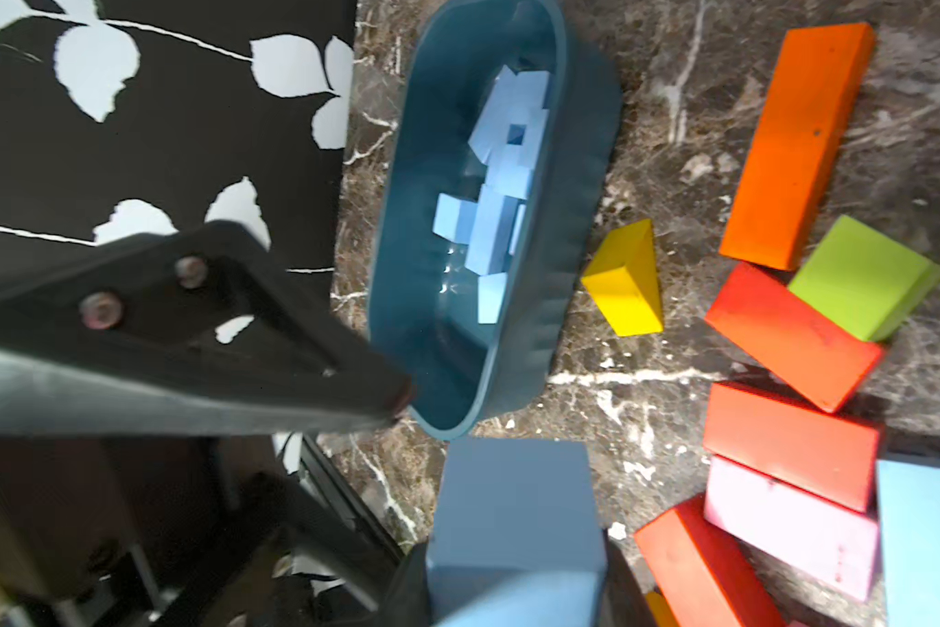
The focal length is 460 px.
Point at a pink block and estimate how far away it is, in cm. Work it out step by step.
Pixel: (806, 530)
Edge pixels: (777, 558), (804, 492)
Size in the image = sqrt((804 - 777)**2 + (558 - 492)**2) = 71 px
Physical size ~ 2.8 cm
Distance = focal length * physical size / size in the image = 460 * 2.8 / 71 = 18.1 cm
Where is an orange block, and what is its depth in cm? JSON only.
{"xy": [825, 55], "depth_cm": 18.0}
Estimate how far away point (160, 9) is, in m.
0.51
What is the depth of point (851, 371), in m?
0.17
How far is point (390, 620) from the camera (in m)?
0.07
